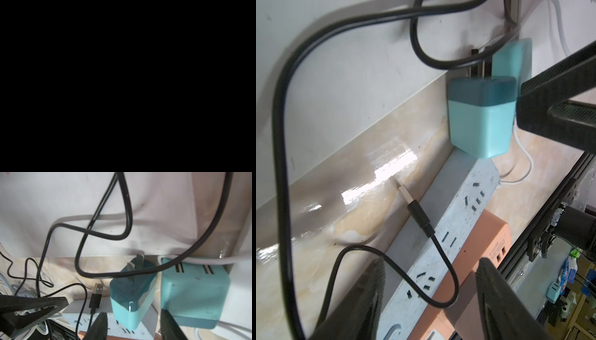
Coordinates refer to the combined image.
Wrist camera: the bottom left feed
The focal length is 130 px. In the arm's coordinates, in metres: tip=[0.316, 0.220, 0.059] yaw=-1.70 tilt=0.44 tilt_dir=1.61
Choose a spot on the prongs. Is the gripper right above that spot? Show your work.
Prongs: pixel (140, 257)
Where the gripper would land: (134, 320)
Error right in the picture ≈ -0.010 m, after correcting for the viewing angle (in raw pixels, the point is right of the landing spot)
Error up in the picture ≈ 0.030 m
Picture right, in the arm's axes = (cos(yaw), sin(yaw)) = (cos(-1.70), sin(-1.70)) = (-0.129, -0.992)
Picture up, in the arm's axes = (-sin(yaw), cos(yaw)) = (0.992, -0.129)
Move = error right · picture right + error up · picture up = -0.010 · (-0.129, -0.992) + 0.030 · (0.992, -0.129) = (0.031, 0.006) m
Goal = tip + move = (0.316, 0.220) + (0.031, 0.006) = (0.347, 0.226) m
Distance to move = √(0.031² + 0.006²) = 0.032 m
Lined up (within 0.02 m)? 0.032 ≥ 0.02, so no
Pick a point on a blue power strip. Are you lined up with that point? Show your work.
Blue power strip: pixel (147, 328)
Where the gripper would land: (134, 320)
Error right in the picture ≈ 0.003 m
Error up in the picture ≈ -0.049 m
Picture right, in the arm's axes = (cos(yaw), sin(yaw)) = (cos(-1.70), sin(-1.70)) = (-0.129, -0.992)
Picture up, in the arm's axes = (-sin(yaw), cos(yaw)) = (0.992, -0.129)
Move = error right · picture right + error up · picture up = 0.003 · (-0.129, -0.992) + (-0.049) · (0.992, -0.129) = (-0.049, 0.003) m
Goal = tip + move = (0.316, 0.220) + (-0.049, 0.003) = (0.267, 0.223) m
Distance to move = √((-0.049)² + 0.003²) = 0.049 m
Lined up (within 0.02 m)? 0.049 ≥ 0.02, so no
